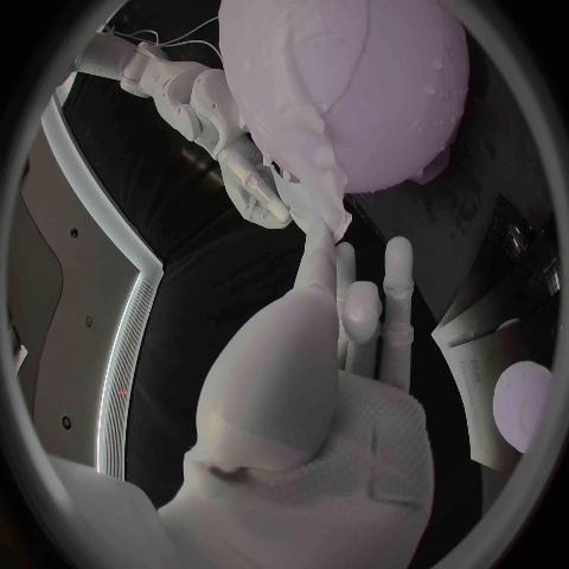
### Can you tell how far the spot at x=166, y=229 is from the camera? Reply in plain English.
111.8 cm, roughly.

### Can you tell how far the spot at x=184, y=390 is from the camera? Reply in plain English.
60.2 cm, roughly.

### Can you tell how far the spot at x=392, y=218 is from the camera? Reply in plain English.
22.7 cm, roughly.

